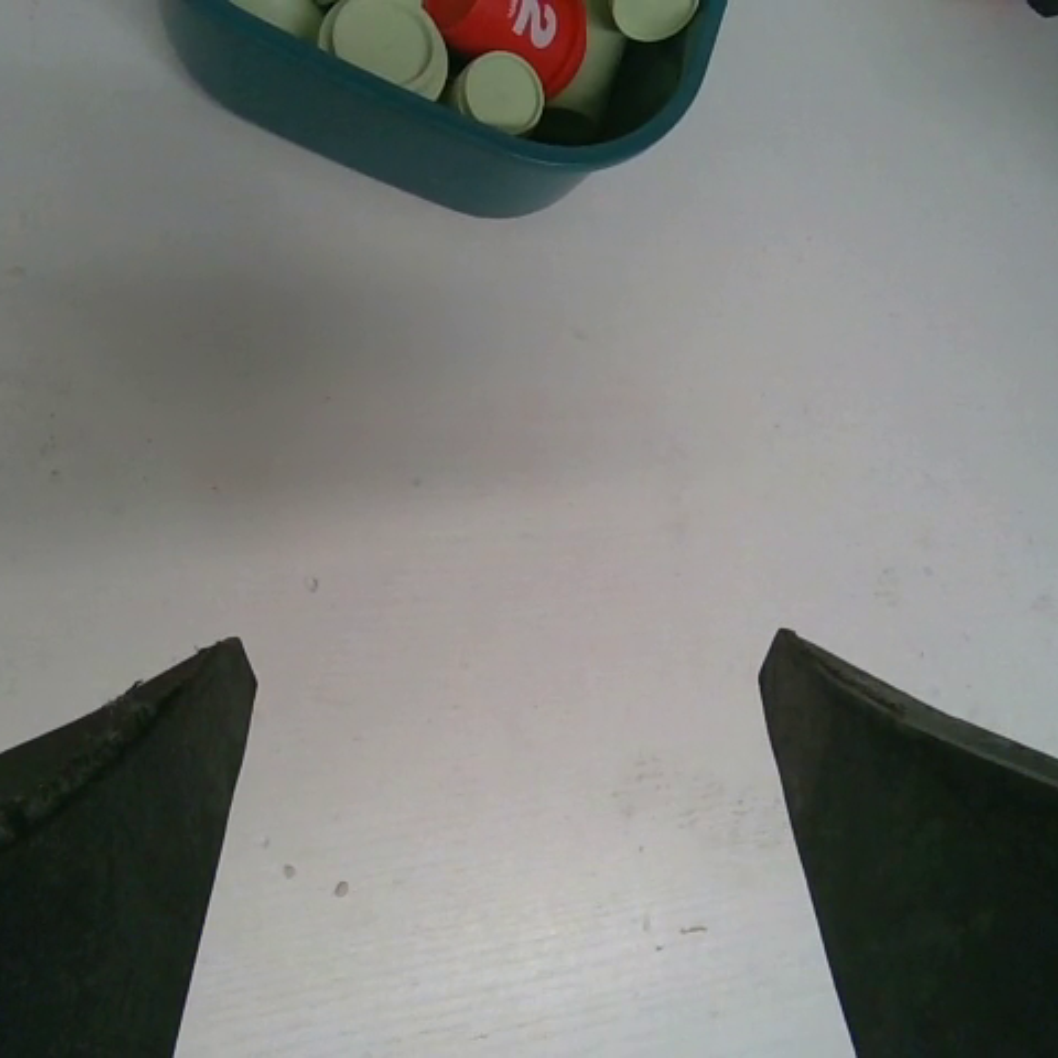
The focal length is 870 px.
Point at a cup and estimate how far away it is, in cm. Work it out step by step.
Location: (541, 31)
Edges: (455, 49), (583, 49)
Apparent span = 583 - 455 = 128 px
Real span ≈ 3.9 cm
Distance = focal length * real span / apparent span = 870 * 3.9 / 128 = 26.5 cm
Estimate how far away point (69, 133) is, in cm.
25.1
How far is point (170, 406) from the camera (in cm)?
25.3
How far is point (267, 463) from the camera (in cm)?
26.0
